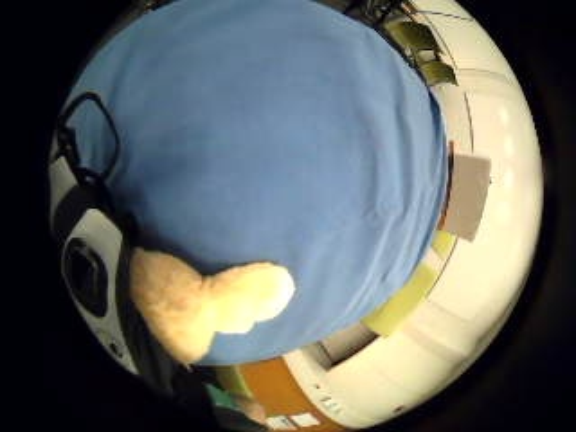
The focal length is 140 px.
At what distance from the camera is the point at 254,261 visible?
78mm

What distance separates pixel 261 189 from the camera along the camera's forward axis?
6.8 centimetres

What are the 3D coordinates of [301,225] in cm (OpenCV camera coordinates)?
(0.5, 1.1, 8.1)

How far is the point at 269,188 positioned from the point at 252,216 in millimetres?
18

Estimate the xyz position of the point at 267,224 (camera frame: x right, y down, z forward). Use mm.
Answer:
(-14, 9, 74)

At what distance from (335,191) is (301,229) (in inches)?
1.25

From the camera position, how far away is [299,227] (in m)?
0.08

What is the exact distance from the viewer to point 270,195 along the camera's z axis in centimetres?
7.0

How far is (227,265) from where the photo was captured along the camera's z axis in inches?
2.87

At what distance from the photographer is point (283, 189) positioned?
0.235 ft

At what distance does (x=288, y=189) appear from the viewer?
7.3 centimetres

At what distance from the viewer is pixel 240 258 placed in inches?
2.92

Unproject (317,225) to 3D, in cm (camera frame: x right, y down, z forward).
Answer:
(1.6, 1.1, 8.4)

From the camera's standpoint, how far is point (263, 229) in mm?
74
